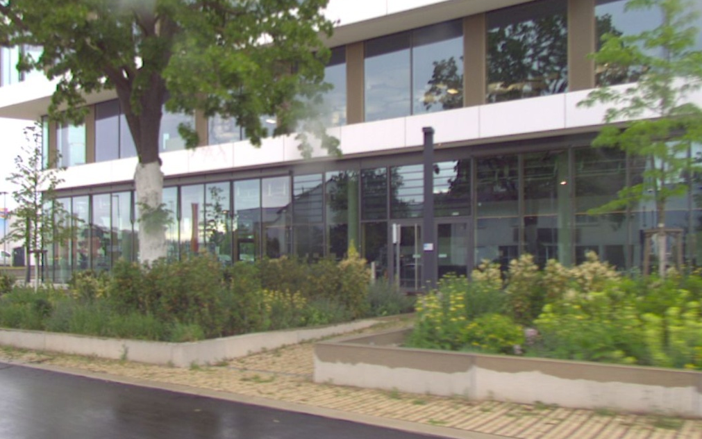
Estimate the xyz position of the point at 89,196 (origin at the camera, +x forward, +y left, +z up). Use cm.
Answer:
(3489, 1366, 121)

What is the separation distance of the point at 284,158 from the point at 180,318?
58.4ft

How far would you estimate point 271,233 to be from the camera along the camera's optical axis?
7331 cm

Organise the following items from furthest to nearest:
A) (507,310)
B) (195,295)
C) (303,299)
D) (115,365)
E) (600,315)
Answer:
(303,299)
(507,310)
(195,295)
(115,365)
(600,315)

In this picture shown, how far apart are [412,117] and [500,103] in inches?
125

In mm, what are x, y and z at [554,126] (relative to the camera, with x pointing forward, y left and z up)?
(22748, -6178, 2769)

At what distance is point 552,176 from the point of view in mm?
35203

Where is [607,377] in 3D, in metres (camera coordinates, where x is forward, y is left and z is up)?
(6.87, -2.39, -1.46)

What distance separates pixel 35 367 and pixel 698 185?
12.1m

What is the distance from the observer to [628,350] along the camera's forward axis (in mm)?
7513

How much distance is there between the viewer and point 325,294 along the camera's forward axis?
15.2 meters

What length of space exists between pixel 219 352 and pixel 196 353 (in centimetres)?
50

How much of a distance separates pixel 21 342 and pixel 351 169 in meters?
17.6

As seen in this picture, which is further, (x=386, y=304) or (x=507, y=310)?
(x=386, y=304)

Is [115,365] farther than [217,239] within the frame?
No

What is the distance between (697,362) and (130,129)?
36.9 feet

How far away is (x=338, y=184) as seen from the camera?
69649mm

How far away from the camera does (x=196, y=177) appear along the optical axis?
3110cm

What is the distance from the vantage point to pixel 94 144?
35.2 meters

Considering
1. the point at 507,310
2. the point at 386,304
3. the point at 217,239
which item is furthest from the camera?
the point at 217,239

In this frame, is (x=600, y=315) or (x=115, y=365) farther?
(x=115, y=365)

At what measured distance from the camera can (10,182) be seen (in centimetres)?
2046

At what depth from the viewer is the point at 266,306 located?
12333 mm
